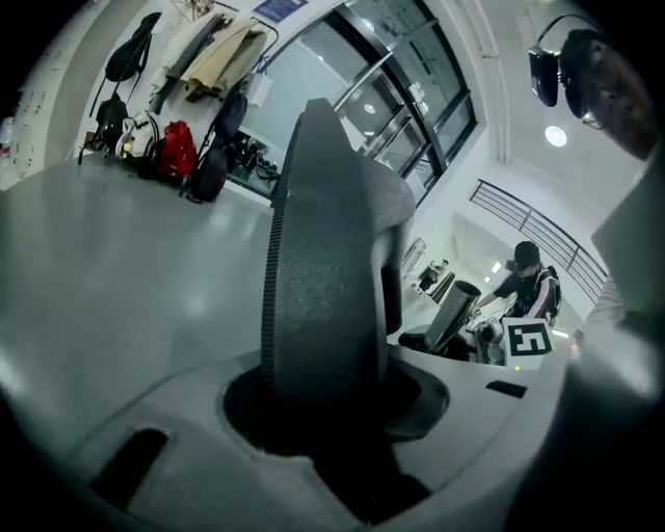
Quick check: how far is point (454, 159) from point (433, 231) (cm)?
I'd say 185.6 cm.

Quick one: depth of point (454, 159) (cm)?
Roughly 271.1 cm.

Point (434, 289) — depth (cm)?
Point (434, 289) sits about 716.6 cm away.

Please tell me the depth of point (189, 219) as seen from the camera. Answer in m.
0.758 m or so.

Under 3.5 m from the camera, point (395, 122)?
yes

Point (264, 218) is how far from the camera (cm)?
Close to 151.2 cm.

